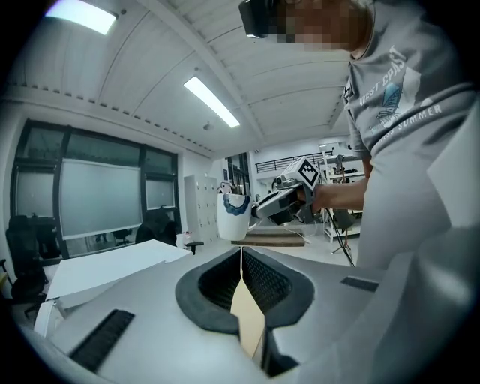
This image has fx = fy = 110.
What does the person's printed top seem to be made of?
Fabric
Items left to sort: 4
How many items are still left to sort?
4 items
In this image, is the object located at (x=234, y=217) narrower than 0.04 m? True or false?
False
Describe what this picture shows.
A wide-angle gripper camera view of a bright indoor room, with a person in a printed grey T-shirt holding a device beside a white container.
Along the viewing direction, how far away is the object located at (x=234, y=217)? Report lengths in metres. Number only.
0.213
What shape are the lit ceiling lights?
They are long, narrow rectangles.
